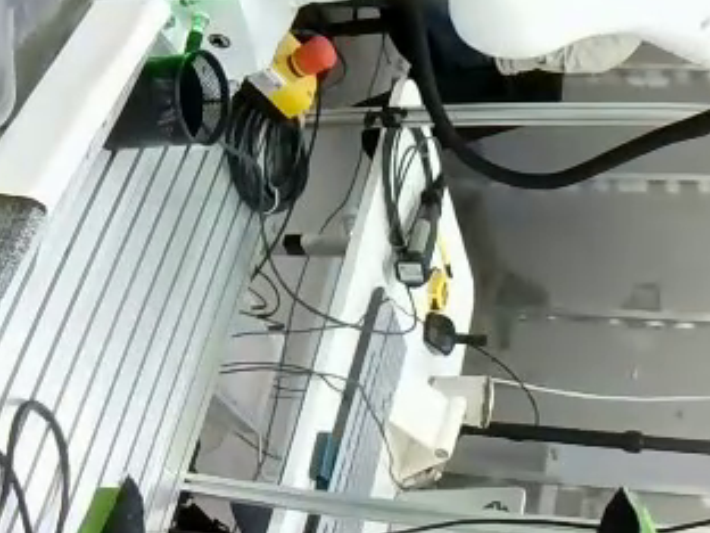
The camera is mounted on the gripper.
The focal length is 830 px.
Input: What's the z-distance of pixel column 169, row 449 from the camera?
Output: 810 mm
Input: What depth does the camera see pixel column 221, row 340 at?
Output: 905 mm
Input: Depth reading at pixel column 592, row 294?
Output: 2771 mm
